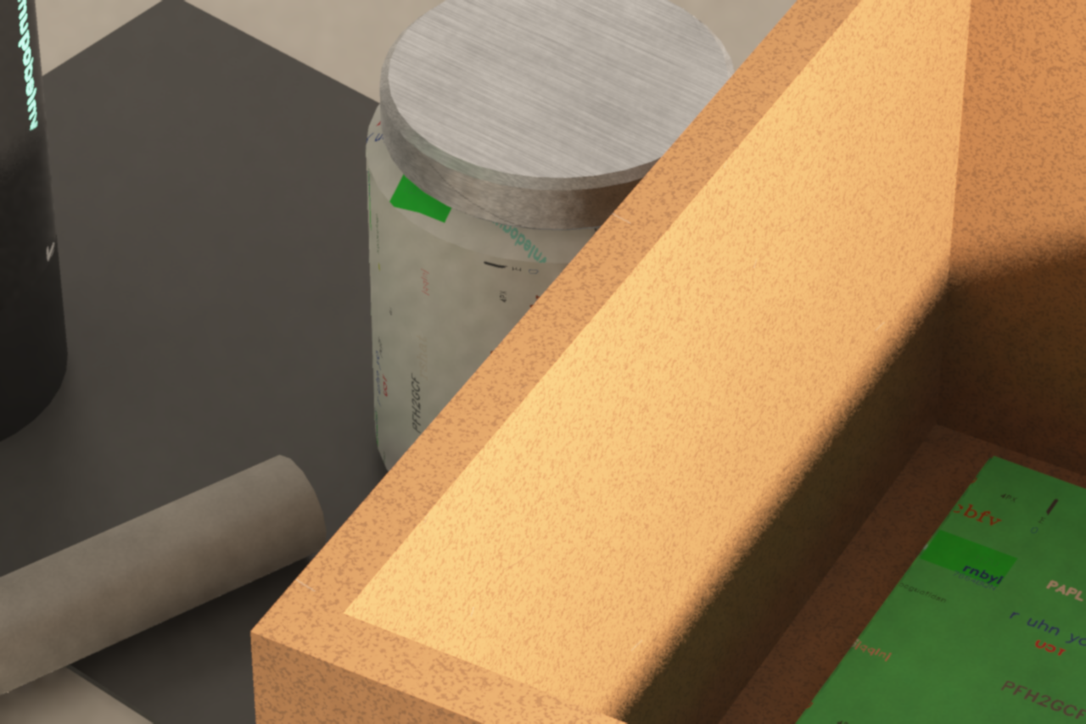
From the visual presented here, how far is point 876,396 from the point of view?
3.242 ft

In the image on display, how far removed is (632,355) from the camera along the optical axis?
2.738 ft

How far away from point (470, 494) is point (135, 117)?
381 mm

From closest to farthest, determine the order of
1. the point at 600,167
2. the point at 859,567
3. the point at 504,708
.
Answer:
the point at 504,708, the point at 600,167, the point at 859,567

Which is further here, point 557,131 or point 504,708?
point 557,131

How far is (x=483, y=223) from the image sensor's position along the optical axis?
0.95m

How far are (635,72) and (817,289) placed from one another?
3.00 inches

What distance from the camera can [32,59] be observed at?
0.99 meters

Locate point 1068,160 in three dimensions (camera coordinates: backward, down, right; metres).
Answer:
(-0.969, -0.046, 0.121)

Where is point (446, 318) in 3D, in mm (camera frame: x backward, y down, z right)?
(-965, -10, -22)

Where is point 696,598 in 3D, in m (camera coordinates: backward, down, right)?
(-0.917, 0.052, 0.033)

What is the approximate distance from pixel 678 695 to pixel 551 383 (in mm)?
148

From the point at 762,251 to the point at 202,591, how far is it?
0.18 m

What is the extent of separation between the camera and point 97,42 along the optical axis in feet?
3.82

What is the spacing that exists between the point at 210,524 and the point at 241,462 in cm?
5.5

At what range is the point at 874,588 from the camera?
0.99 meters

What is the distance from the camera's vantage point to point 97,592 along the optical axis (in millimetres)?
965

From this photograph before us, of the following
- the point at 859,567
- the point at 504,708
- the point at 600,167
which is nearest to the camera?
the point at 504,708

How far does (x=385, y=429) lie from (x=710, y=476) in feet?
0.44

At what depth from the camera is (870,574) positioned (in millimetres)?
998

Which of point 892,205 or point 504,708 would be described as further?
point 892,205

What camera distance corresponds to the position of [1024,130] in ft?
3.18
